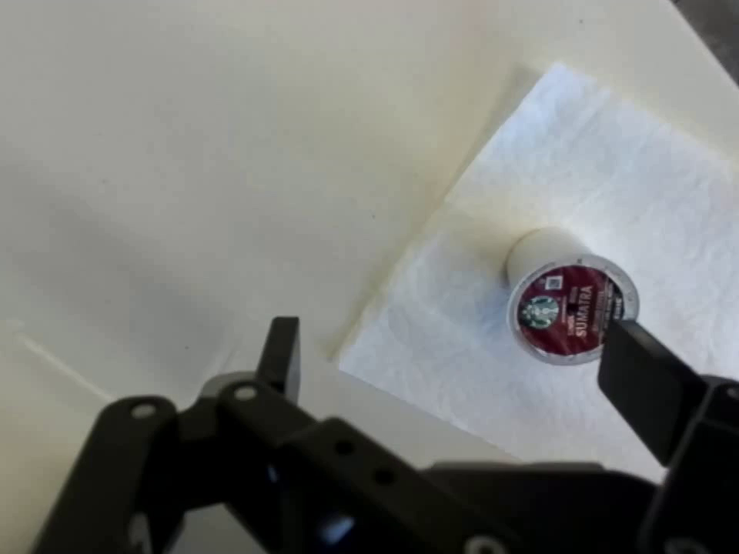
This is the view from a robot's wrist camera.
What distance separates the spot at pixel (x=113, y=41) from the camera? Around 23.6 centimeters.
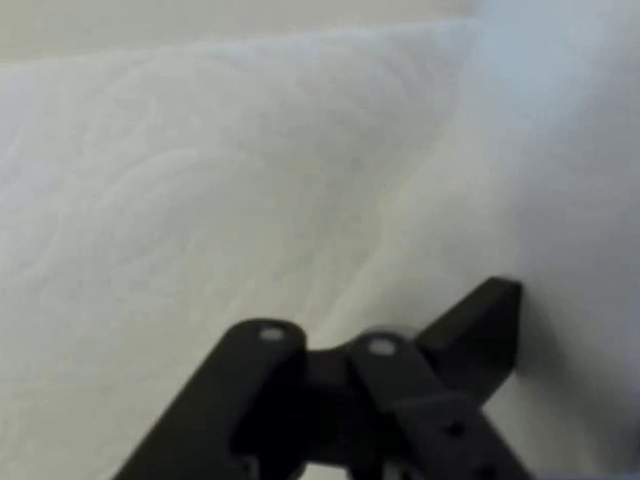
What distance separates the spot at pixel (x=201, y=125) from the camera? Around 16.5 centimeters.
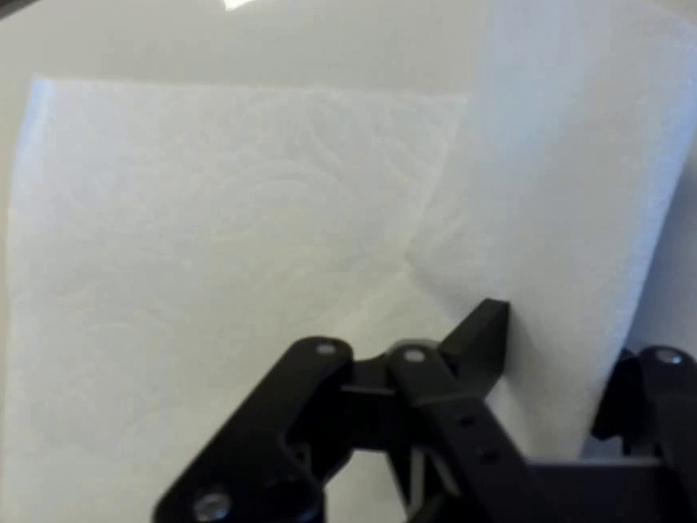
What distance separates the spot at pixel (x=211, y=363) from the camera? Around 19.9 centimeters.
